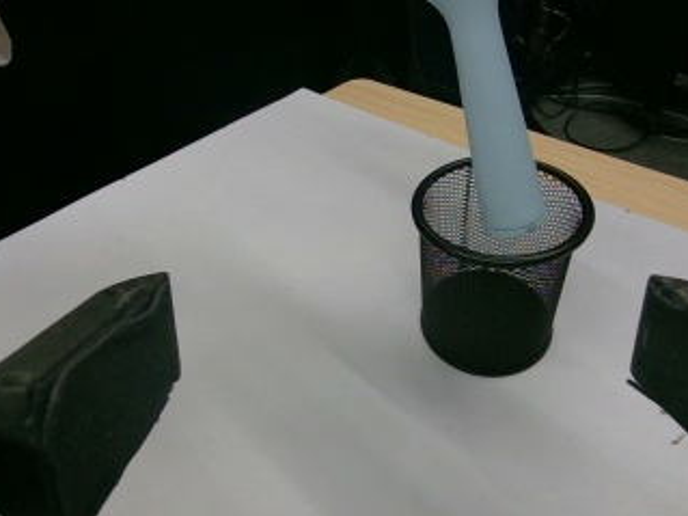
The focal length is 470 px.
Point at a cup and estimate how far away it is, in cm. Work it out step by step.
Position in the image: (494, 277)
Endpoints: (422, 264), (566, 272)
Size in pixels = √((566 - 422)² + (272 - 264)²) = 144 px
Physical size ≈ 7.2 cm
Depth = focal length · physical size / size in pixels = 470 · 7.2 / 144 = 23.5 cm
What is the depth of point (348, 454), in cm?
25.4
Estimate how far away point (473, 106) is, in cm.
19.3
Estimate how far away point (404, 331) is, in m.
0.309
